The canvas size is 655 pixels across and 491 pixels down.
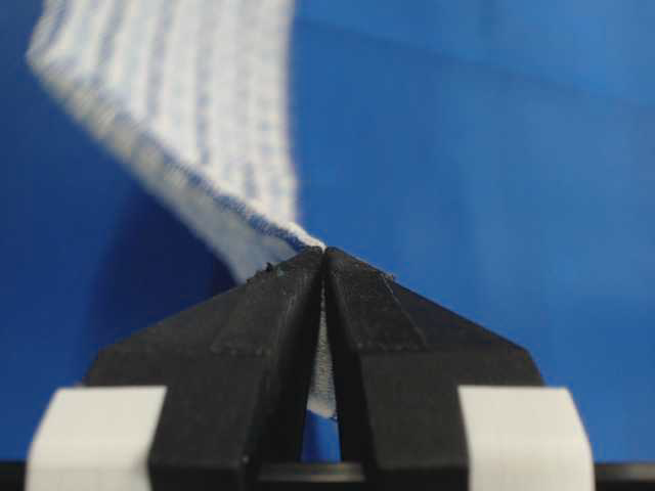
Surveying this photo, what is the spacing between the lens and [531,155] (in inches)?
14.40

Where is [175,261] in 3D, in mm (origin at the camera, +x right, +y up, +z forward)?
(-63, -7, 296)

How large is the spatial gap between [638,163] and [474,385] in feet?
1.15

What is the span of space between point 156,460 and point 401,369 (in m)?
0.04

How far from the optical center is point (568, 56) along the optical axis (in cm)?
39.7

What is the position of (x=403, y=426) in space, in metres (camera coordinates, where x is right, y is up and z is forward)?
(0.010, -0.021, 0.077)

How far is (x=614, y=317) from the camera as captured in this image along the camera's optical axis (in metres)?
0.34

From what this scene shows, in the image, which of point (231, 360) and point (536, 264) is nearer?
point (231, 360)

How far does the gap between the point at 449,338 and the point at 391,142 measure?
0.26 m

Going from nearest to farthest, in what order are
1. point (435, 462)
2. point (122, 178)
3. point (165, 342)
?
point (435, 462), point (165, 342), point (122, 178)

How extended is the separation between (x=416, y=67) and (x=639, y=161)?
14.3cm

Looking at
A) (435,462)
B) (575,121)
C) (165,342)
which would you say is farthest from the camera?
(575,121)

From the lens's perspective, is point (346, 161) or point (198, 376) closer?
point (198, 376)

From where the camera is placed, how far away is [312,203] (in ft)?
1.06

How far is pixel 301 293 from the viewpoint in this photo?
0.417 ft

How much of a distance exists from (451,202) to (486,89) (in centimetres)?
7.9

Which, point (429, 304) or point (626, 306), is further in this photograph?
point (626, 306)

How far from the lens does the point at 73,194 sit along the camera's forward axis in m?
0.30

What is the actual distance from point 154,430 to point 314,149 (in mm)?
271

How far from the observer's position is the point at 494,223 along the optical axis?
0.34 meters

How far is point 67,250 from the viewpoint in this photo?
28.8 cm

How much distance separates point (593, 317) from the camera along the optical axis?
34.1cm

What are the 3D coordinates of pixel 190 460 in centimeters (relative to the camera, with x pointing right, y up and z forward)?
(-1.3, -2.3, 7.0)
